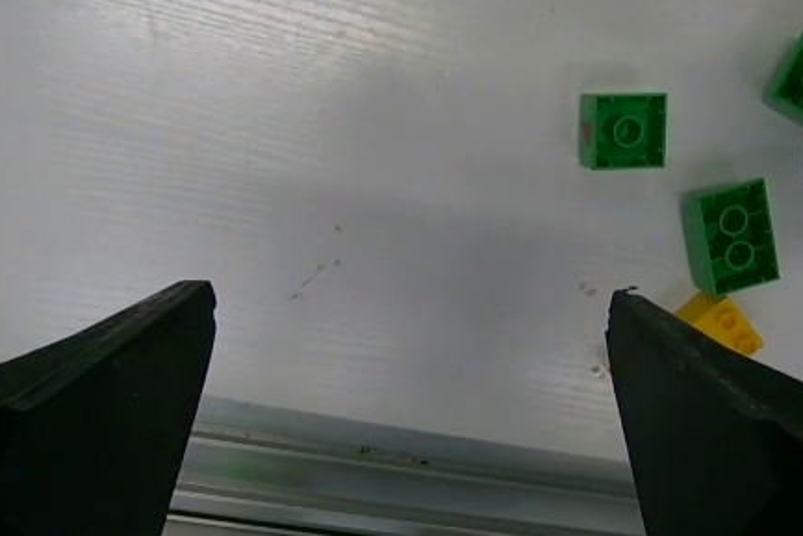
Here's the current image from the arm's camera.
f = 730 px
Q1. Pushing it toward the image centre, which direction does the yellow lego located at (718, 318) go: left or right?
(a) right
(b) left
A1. b

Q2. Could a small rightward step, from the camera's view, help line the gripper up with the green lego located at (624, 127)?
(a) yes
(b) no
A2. a

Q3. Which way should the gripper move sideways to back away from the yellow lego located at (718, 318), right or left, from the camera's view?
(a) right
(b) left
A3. b

